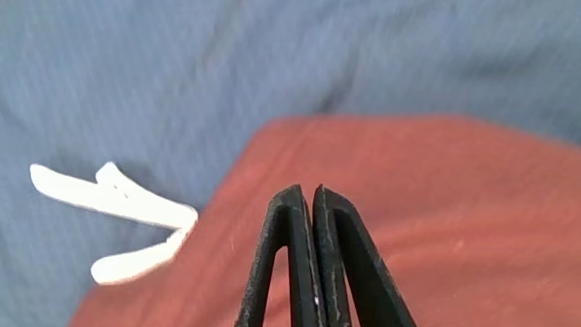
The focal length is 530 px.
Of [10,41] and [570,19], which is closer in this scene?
[570,19]

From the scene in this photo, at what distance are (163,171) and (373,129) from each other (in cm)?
10.3

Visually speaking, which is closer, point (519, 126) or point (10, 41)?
point (519, 126)

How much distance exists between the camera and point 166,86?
0.878ft

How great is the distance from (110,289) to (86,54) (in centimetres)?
12.9

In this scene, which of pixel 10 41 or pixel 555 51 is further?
pixel 10 41

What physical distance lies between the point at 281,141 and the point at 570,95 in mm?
118

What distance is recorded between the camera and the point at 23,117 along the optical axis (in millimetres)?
292

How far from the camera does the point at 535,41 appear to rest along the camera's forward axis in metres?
0.22

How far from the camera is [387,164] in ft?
0.72

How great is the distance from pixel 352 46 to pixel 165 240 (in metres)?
0.12

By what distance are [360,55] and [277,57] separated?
3.9cm

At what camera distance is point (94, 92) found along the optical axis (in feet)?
0.92

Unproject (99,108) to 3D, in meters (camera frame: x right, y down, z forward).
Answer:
(-0.102, -0.029, 0.278)

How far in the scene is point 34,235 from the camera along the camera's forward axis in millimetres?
271

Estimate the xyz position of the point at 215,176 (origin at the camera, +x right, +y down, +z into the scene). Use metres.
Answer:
(-0.035, 0.006, 0.247)

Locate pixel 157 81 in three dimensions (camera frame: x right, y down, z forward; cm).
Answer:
(-6.8, -4.2, 27.0)

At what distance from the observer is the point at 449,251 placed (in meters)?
0.20

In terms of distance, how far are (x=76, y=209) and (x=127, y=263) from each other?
4.6cm

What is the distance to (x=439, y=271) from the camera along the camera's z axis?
0.19 metres

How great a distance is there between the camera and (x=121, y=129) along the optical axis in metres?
0.27
